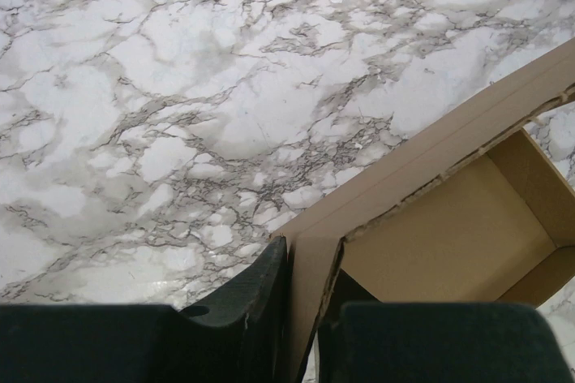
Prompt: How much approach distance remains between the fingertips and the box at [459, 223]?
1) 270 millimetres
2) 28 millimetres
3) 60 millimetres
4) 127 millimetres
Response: 4

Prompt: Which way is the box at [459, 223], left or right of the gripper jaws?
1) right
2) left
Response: 1

